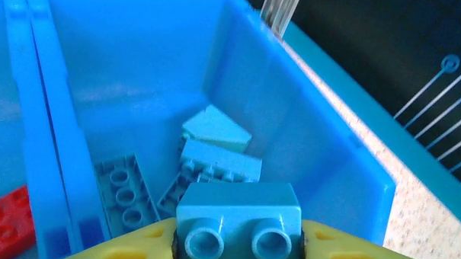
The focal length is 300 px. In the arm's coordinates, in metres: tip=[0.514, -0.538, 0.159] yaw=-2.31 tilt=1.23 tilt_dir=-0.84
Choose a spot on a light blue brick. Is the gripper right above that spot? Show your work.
Light blue brick: at (239, 238)
Where the gripper would land: (240, 236)
Offset right in the image ~ -0.005 m
Offset up in the image ~ -0.008 m
Image right, in the arm's axes = (cos(yaw), sin(yaw)) = (cos(-2.31), sin(-2.31)) = (-0.674, -0.739)
Image up, in the arm's axes = (-sin(yaw), cos(yaw)) = (0.739, -0.674)
Move = offset right * image right + offset up * image up = -0.005 * (-0.674, -0.739) + (-0.008) * (0.739, -0.674) = (-0.003, 0.009) m
Target = tip + move = (0.514, -0.538) + (-0.003, 0.009) = (0.511, -0.529) m
Distance to move = sqrt((-0.003)**2 + 0.009**2) = 0.009 m
Lined up (within 0.02 m)? 0.009 < 0.02, so yes
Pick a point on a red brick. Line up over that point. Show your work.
Red brick: at (8, 223)
Where the gripper would land: (240, 236)
Offset right in the image ~ -0.112 m
Offset up in the image ~ 0.036 m
Image right, in the arm's axes = (cos(yaw), sin(yaw)) = (cos(-2.31), sin(-2.31)) = (-0.674, -0.739)
Image up, in the arm's axes = (-sin(yaw), cos(yaw)) = (0.739, -0.674)
Move = offset right * image right + offset up * image up = -0.112 * (-0.674, -0.739) + 0.036 * (0.739, -0.674) = (0.102, 0.059) m
Target = tip + move = (0.514, -0.538) + (0.102, 0.059) = (0.616, -0.479) m
Distance to move = sqrt(0.102**2 + 0.059**2) = 0.118 m
Already lined up (within 0.02 m)? 0.118 >= 0.02, so no
